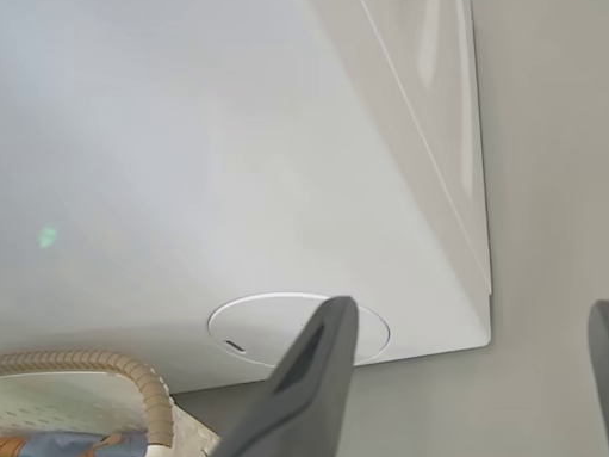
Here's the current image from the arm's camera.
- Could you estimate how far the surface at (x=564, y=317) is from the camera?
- 14 in.
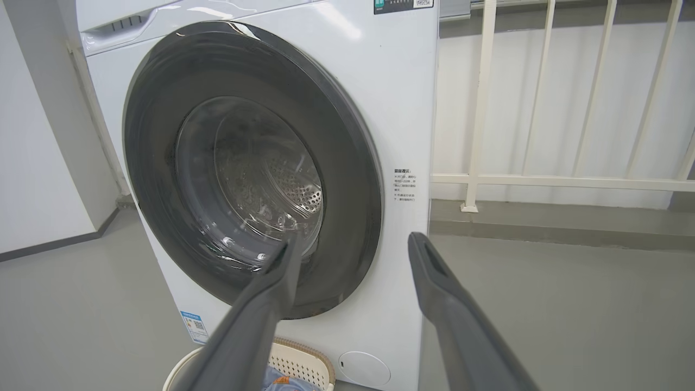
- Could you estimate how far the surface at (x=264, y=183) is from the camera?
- 19 in.
